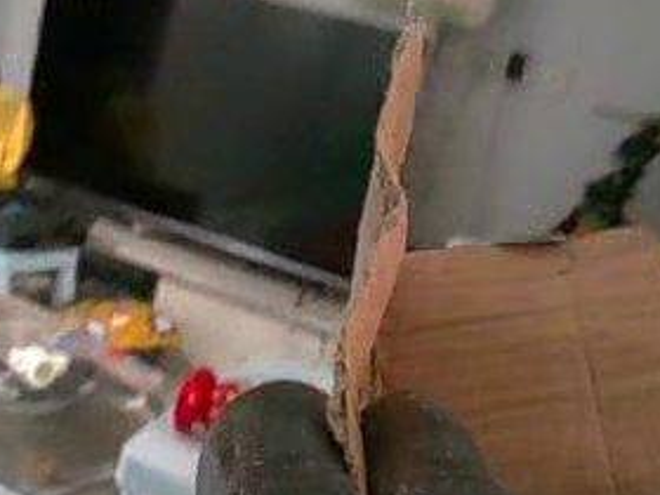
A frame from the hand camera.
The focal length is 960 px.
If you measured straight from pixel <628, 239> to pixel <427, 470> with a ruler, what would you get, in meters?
0.105
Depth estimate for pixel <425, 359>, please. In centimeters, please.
14.9
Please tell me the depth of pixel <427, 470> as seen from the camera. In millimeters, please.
75
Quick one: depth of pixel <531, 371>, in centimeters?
14.7
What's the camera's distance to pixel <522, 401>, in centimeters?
14.3
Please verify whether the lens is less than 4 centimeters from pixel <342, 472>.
No.
